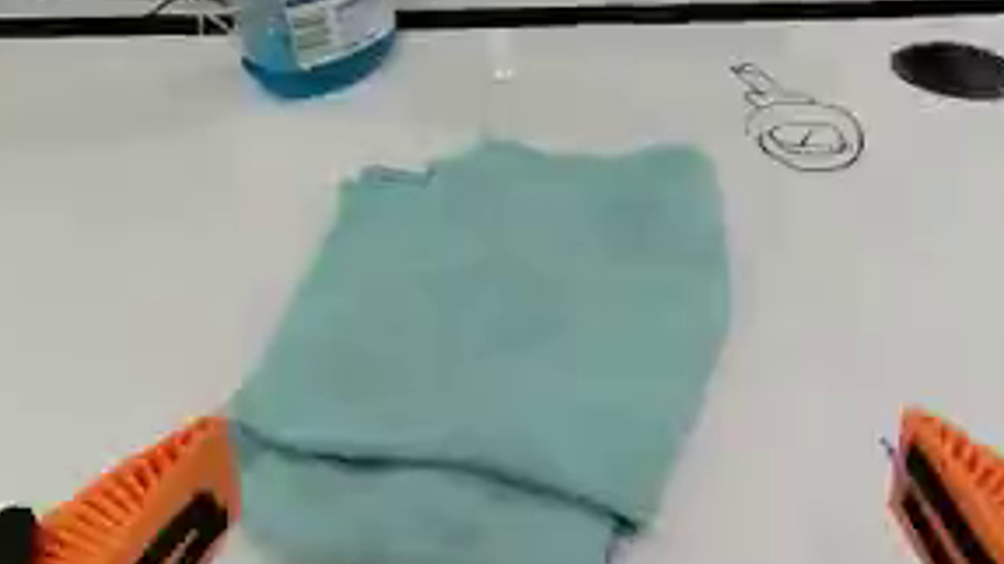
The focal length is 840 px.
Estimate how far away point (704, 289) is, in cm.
39.9
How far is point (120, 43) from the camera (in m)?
0.61
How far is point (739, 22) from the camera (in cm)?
69.2
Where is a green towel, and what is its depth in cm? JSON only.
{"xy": [470, 404], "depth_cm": 32.3}
